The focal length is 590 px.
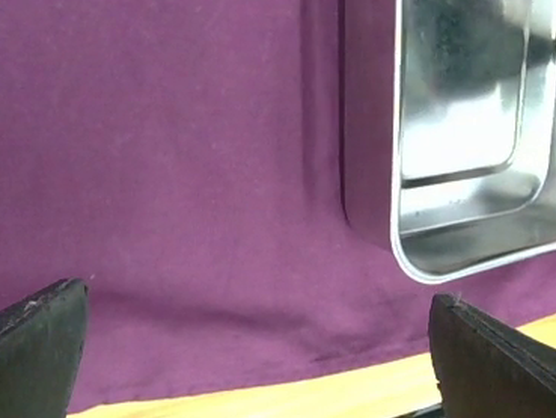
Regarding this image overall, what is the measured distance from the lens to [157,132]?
242 millimetres

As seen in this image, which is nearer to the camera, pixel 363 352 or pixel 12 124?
pixel 12 124

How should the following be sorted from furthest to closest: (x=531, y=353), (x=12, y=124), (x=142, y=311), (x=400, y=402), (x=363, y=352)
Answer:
(x=400, y=402)
(x=363, y=352)
(x=142, y=311)
(x=12, y=124)
(x=531, y=353)

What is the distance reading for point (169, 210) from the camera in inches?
9.88

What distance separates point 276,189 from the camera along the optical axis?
0.890ft

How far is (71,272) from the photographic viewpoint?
0.237 m

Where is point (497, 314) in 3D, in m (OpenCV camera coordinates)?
(0.124, 0.060, 0.334)

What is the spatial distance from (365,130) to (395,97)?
0.024 m

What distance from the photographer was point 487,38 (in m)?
0.312

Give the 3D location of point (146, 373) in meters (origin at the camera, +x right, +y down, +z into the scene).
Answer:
(-0.057, 0.071, 0.249)

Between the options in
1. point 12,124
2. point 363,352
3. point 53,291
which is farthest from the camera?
point 363,352

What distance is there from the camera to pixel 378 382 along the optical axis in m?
0.329

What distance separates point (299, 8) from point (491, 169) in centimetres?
14.7

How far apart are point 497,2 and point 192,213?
19.4 cm

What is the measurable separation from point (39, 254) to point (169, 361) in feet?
0.233

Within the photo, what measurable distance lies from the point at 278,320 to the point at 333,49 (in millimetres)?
129

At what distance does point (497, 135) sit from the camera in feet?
1.078

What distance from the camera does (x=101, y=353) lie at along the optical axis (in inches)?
9.44

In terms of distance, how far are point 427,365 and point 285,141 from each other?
16.5 cm

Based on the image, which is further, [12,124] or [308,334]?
[308,334]

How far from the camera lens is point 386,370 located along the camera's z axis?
1.081ft

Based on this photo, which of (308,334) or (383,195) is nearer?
(383,195)

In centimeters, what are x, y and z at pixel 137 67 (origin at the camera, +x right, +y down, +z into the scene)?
(-5.6, -5.6, 23.4)
